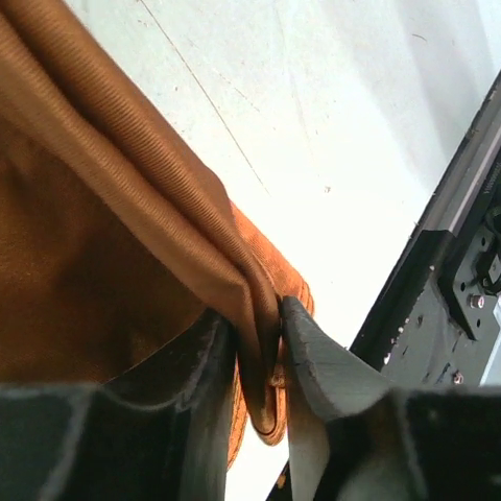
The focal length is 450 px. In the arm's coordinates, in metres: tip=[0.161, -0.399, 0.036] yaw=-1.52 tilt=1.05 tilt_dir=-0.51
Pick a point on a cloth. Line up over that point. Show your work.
Cloth: pixel (38, 239)
Going straight down, the gripper lands at: (207, 296)
Gap right in the image: about -0.059 m
Gap up in the image: about 0.022 m
Image right, in the arm's axes = (cos(yaw), sin(yaw)) = (cos(-1.52), sin(-1.52)) = (0.051, -0.999)
Image up, in the arm's axes = (-sin(yaw), cos(yaw)) = (0.999, 0.051)
Move = gap right * image right + gap up * image up = -0.059 * (0.051, -0.999) + 0.022 * (0.999, 0.051) = (0.019, 0.060) m
Target = tip + move = (0.161, -0.399) + (0.019, 0.060) = (0.180, -0.339) m
Distance to move = sqrt(0.019^2 + 0.060^2) = 0.063 m
Lined up to begin with (within 0.02 m)? 0.063 >= 0.02, so no
